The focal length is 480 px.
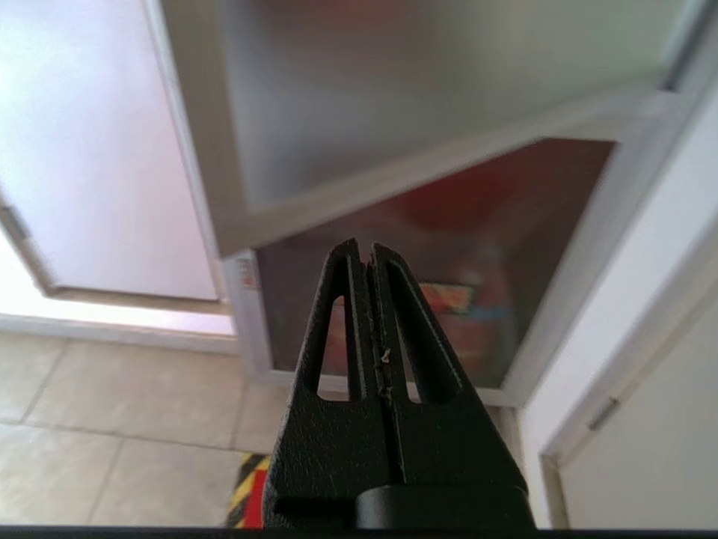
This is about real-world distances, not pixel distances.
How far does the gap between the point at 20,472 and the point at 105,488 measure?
0.24 m

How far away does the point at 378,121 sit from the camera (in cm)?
41.6

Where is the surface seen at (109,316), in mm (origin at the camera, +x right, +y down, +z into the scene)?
(-750, 140, 1420)

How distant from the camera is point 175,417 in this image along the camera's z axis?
4.366ft

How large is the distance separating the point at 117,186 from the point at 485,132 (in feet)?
2.99

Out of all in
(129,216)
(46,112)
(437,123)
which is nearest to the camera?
(437,123)

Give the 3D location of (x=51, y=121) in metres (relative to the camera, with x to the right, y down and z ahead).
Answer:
(-0.651, -0.313, 0.987)

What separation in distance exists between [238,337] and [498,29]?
863mm

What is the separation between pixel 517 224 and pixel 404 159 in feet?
1.40

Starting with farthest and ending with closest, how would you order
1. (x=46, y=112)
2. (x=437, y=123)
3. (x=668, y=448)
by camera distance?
(x=46, y=112) → (x=668, y=448) → (x=437, y=123)

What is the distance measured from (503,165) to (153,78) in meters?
0.66

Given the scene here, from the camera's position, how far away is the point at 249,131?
34.9cm

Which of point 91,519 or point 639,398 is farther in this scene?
point 91,519

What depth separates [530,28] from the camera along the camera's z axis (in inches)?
18.05

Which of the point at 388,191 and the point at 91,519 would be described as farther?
the point at 91,519

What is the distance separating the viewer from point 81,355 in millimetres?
1441

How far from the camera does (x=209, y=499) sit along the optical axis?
1190mm

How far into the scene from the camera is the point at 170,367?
143.7cm

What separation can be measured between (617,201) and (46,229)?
1287 mm

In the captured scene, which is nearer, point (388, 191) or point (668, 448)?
point (388, 191)

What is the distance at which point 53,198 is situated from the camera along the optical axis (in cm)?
113.9

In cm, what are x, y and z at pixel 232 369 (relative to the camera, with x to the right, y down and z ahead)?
(-37.8, 29.9, 144.9)

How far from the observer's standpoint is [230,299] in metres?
1.01
